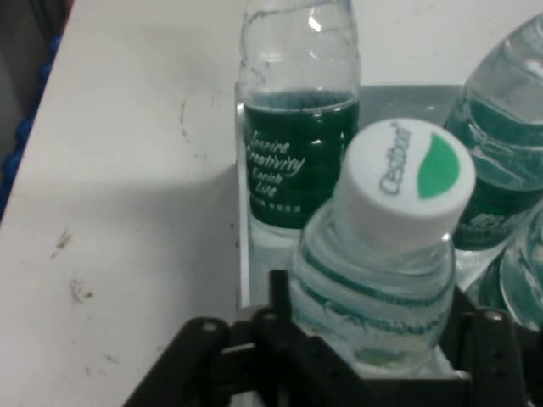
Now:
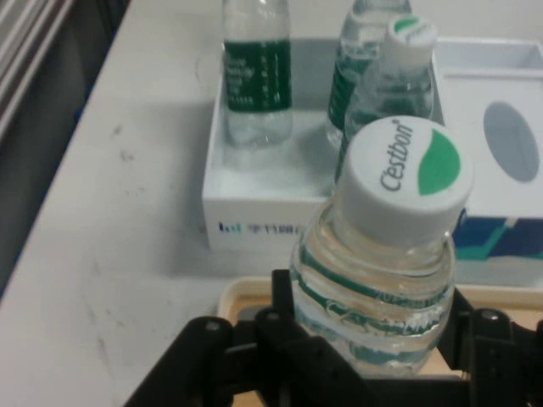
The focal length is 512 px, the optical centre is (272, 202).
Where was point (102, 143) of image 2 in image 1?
[40, 261]
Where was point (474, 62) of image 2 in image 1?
out of view
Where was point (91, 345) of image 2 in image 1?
out of view
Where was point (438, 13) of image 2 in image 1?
[506, 23]
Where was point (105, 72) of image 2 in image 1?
[41, 131]
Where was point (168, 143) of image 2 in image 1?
[149, 255]
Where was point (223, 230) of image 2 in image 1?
out of view
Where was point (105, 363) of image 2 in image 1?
out of view
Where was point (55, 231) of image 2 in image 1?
out of view
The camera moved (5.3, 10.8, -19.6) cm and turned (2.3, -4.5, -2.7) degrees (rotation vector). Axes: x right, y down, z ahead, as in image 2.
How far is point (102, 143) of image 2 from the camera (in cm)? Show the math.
In image 1: (40, 261)
Lens distortion: small
With the camera's turn undone = (40, 261) rotated by (-2.3, 4.5, 2.7) degrees = (83, 270)
Disparity in y = 270 - 143 = 127 px
Pixels from centre = 270 - 202 = 68 px
Depth = (focal length * move down - pixels from centre * move ahead) / disparity = (512 * 10.8 - 68 * (-19.6)) / 127 = (5529.6 - (-1332.8)) / 127 = 6862.4 / 127 = 54.0 cm
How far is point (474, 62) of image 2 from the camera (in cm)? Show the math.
In image 1: out of view, so can't triangulate
Estimated depth: about 50.9 cm
